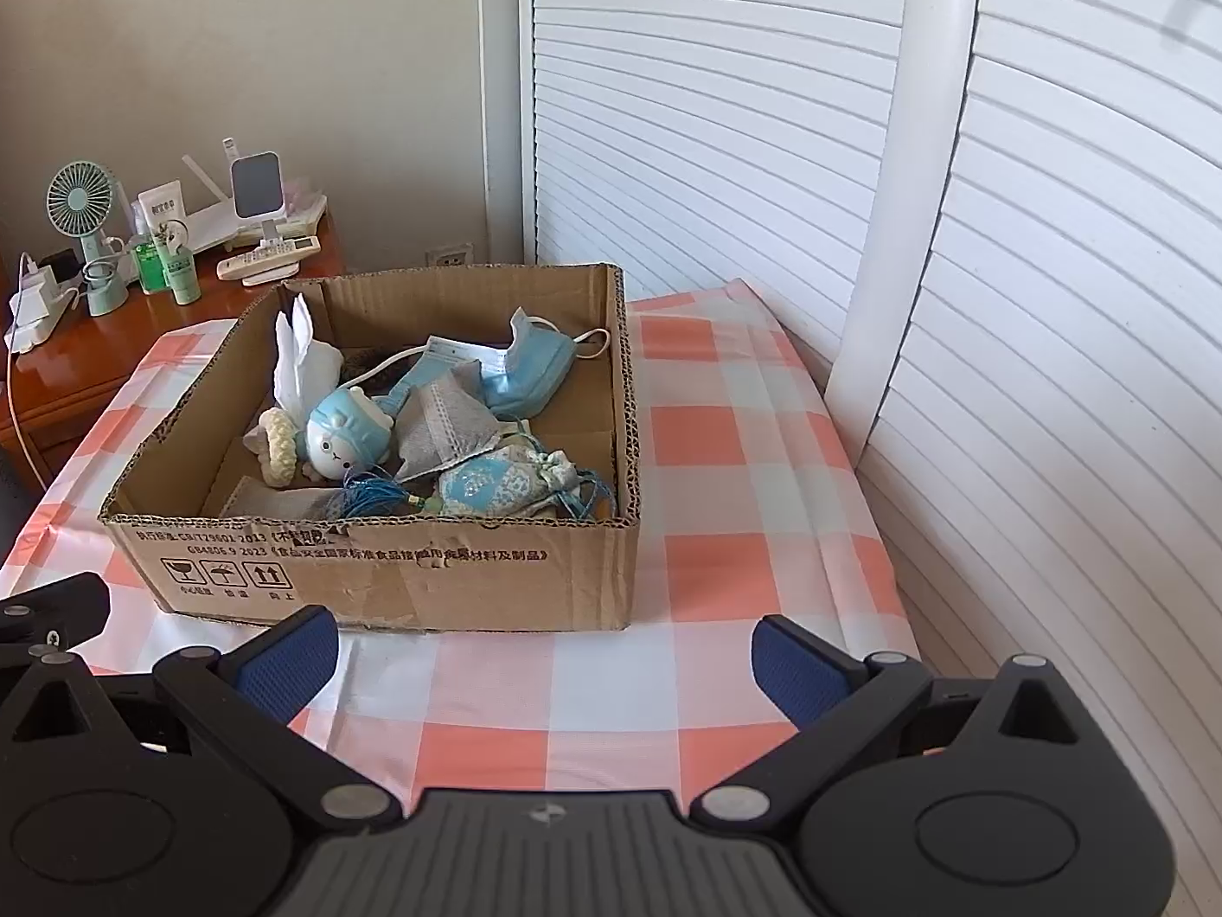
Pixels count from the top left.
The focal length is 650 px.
Q: Find the true width of the grey cloth @ (446,425). Measure in metres. Number only.
A: 0.053
Q: The grey cloth @ (446,425) and the cardboard box @ (407,573): distance, in metres? Number only.
A: 0.102
Q: The grey cloth @ (446,425) or the cardboard box: which one is farther away from the camera?
A: grey cloth
